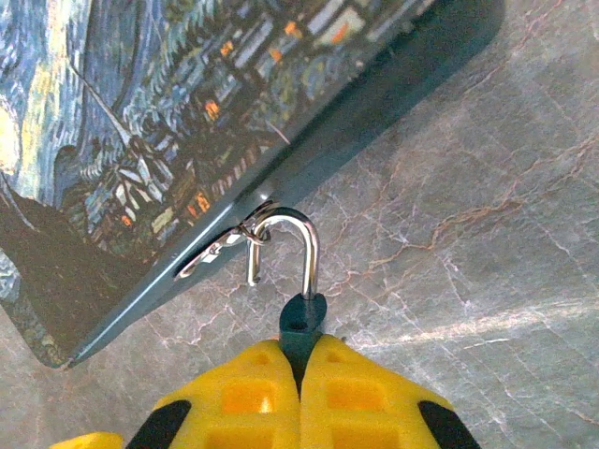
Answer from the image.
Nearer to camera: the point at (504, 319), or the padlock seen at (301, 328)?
The padlock seen at (301, 328)

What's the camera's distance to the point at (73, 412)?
About 30.4 cm

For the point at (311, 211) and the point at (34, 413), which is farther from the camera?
The point at (34, 413)

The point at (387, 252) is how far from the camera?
About 13.5 cm

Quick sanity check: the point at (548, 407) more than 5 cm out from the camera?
Yes

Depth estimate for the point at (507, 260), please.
About 11.7 cm

